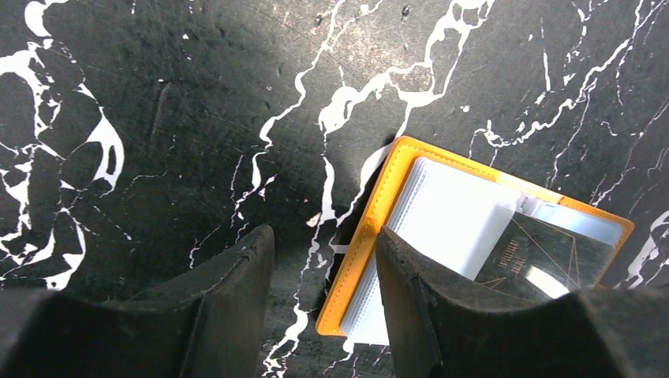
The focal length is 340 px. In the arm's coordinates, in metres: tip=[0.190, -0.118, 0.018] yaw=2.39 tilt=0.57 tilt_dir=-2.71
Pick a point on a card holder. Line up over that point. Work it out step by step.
Card holder: pixel (377, 206)
Where the gripper would land: (319, 226)
Error right in the picture ≈ 0.025 m
Error up in the picture ≈ 0.010 m
Picture right, in the arm's axes = (cos(yaw), sin(yaw)) = (cos(2.39), sin(2.39)) = (-0.731, 0.683)
Picture up, in the arm's axes = (-sin(yaw), cos(yaw)) = (-0.683, -0.731)
Move = error right × picture right + error up × picture up = 0.025 × (-0.731, 0.683) + 0.010 × (-0.683, -0.731) = (-0.025, 0.010) m
Goal = tip + move = (0.190, -0.118) + (-0.025, 0.010) = (0.165, -0.108) m
Length of the move = √((-0.025)² + 0.010²) = 0.027 m
Lined up before the move (within 0.02 m)? 0.027 ≥ 0.02, so no
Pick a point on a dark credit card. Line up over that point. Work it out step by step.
Dark credit card: pixel (544, 257)
Where the gripper would land: (319, 226)
Error right in the picture ≈ 0.117 m
Error up in the picture ≈ -0.024 m
Picture right, in the arm's axes = (cos(yaw), sin(yaw)) = (cos(2.39), sin(2.39)) = (-0.731, 0.683)
Picture up, in the arm's axes = (-sin(yaw), cos(yaw)) = (-0.683, -0.731)
Move = error right × picture right + error up × picture up = 0.117 × (-0.731, 0.683) + (-0.024) × (-0.683, -0.731) = (-0.069, 0.097) m
Goal = tip + move = (0.190, -0.118) + (-0.069, 0.097) = (0.121, -0.021) m
Length of the move = √((-0.069)² + 0.097²) = 0.119 m
Lined up before the move (within 0.02 m)? 0.119 ≥ 0.02, so no
